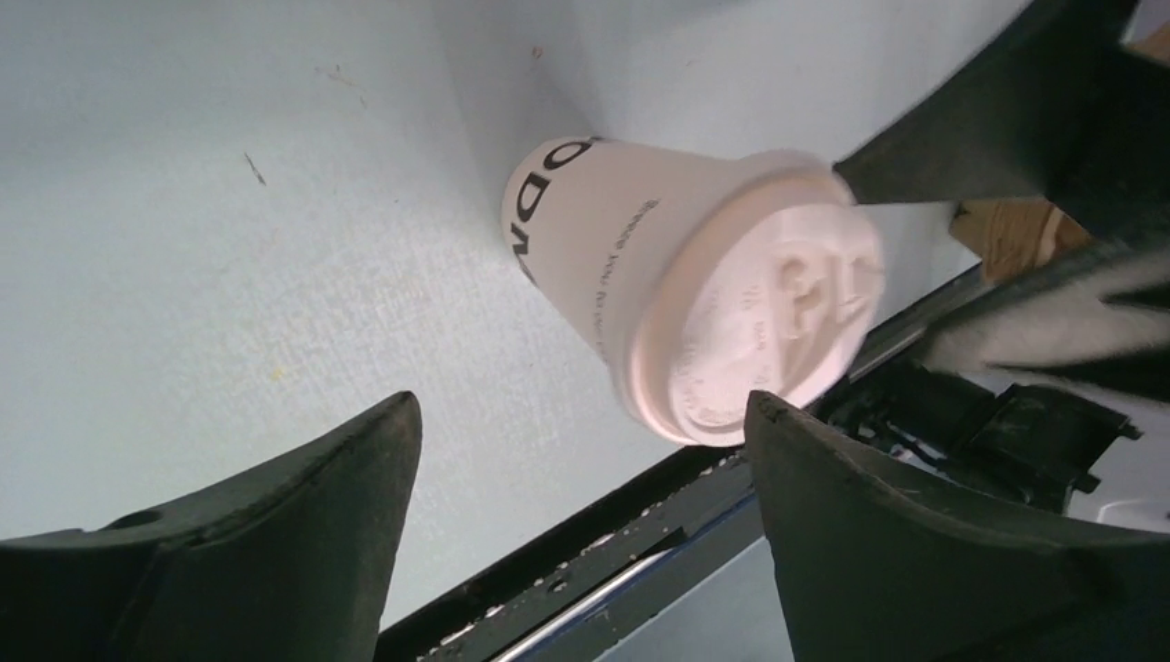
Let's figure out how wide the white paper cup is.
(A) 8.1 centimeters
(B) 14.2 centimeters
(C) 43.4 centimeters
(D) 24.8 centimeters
A
